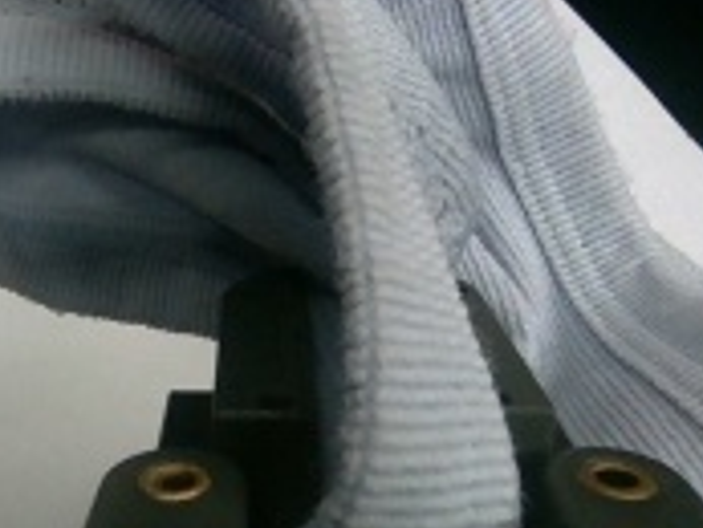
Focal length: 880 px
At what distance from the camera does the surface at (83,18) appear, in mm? The camera is 106 mm from the surface at (83,18).
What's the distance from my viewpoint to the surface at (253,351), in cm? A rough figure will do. 9 cm.
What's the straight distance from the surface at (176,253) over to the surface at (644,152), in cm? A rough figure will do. About 41 cm apart.
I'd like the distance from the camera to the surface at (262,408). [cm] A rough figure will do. 8 cm from the camera.
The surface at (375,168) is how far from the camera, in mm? It's 80 mm away.
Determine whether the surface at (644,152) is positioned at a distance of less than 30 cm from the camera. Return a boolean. false
